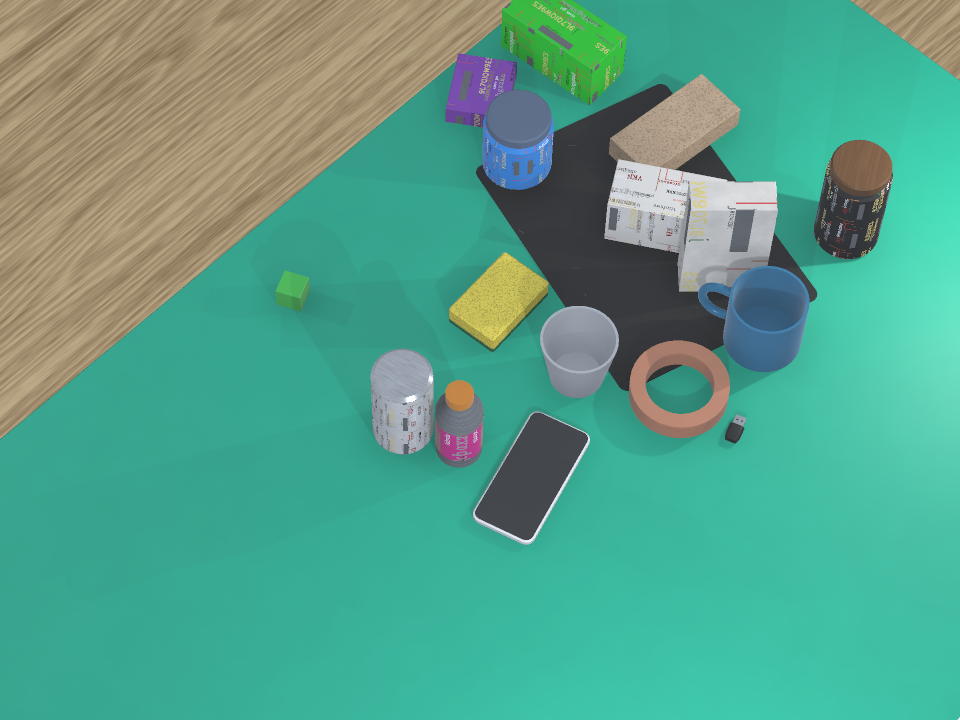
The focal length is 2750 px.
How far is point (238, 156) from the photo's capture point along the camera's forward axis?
4.171m

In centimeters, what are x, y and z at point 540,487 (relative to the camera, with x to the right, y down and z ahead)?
(6.5, 13.7, 295.8)

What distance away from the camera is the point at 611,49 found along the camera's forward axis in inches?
124.99

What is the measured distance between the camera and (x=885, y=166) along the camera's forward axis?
3.012 meters

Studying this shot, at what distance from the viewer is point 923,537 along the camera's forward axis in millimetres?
2943

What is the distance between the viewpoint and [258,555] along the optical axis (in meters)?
2.922

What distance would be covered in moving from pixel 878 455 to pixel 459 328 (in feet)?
1.582

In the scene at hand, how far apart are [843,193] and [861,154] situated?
1.89 inches

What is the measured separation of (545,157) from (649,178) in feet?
0.410

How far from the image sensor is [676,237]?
10.144 feet

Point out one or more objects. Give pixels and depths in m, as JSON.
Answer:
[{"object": "box", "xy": [725, 231], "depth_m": 2.986}]

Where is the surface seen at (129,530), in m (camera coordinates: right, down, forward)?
(-0.374, 0.182, 2.936)

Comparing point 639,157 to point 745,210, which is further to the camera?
point 639,157

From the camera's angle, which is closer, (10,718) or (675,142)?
(10,718)

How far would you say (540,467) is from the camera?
9.746ft

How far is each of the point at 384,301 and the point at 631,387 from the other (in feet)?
0.983

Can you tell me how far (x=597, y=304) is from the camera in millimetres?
3083

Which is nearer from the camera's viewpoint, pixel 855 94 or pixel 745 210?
pixel 745 210
